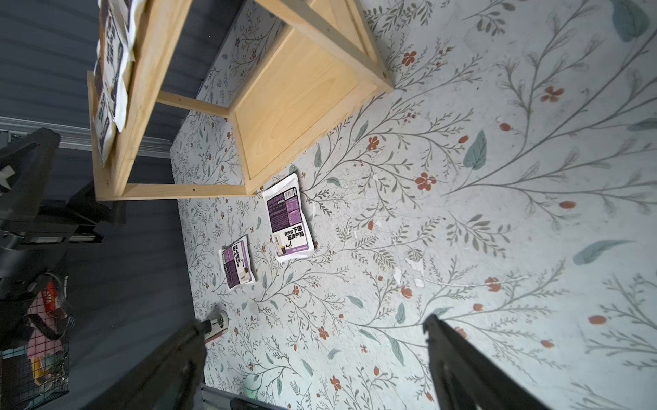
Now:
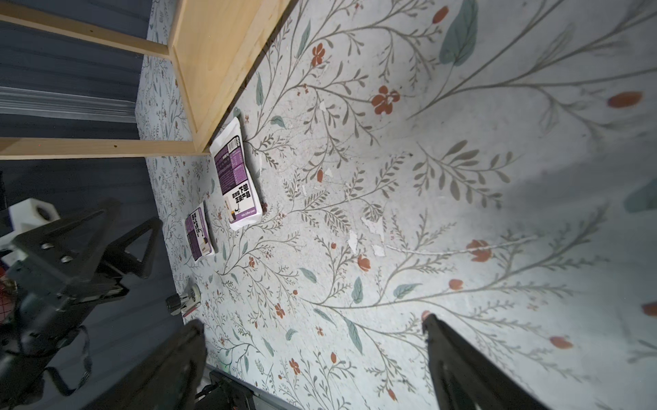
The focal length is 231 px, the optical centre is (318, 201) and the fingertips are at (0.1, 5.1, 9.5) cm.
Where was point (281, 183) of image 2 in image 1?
[334, 227]
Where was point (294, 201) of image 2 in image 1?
[345, 242]
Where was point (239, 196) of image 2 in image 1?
[292, 234]
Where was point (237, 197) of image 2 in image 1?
[290, 236]
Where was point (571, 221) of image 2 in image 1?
[547, 268]
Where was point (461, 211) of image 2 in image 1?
[480, 258]
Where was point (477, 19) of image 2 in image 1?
[486, 147]
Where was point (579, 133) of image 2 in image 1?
[546, 218]
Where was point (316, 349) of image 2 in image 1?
[359, 364]
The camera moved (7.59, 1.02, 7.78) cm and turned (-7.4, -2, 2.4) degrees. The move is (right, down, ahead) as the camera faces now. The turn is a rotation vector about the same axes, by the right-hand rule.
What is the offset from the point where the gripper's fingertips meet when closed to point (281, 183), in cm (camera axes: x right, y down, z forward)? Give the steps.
In image 1: (334, 227)
Lens distortion: small
Without the rotation = (334, 227) rotated by (7.4, 2, -2.4) degrees = (342, 196)
Shift in x = 342 - 281 = 61 px
Pixels from centre = 342 - 318 = 24 px
Depth = (focal length * move right - pixels from centre * move ahead) / shift = (231 * 7.59 - 24 * 7.78) / 61 = (1753.29 - 186.72) / 61 = 1566.57 / 61 = 25.7 cm
Right of the camera ≈ -4.1 cm
Down from the camera ≈ -1.8 cm
From the fingertips = (right, down, depth) - fingertips = (-4.1, -1.8, 25.7) - (0.1, 5.1, 9.5) = (-4.2, -6.9, 16.2) cm
Between the fingers? no
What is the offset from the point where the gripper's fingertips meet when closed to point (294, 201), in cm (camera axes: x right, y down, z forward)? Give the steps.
In image 1: (345, 242)
Lens distortion: small
Without the rotation = (345, 242) rotated by (7.4, 2, -2.4) degrees = (354, 211)
Shift in x = 354 - 294 = 60 px
Pixels from centre = 354 - 318 = 36 px
Depth = (focal length * move right - pixels from centre * move ahead) / shift = (231 * 7.59 - 36 * 7.78) / 60 = (1753.29 - 280.08) / 60 = 1473.21 / 60 = 24.6 cm
Right of the camera = (x - centre x) * depth / focal length = (294 - 318) * 24.6 / 231 = -2.6 cm
Down from the camera = (y - centre y) * depth / focal length = (201 - 201) * 24.6 / 231 = 0.0 cm
From the fingertips = (right, down, depth) - fingertips = (-2.6, 0.0, 24.6) - (0.1, 5.1, 9.5) = (-2.7, -5.1, 15.1) cm
Between the fingers? no
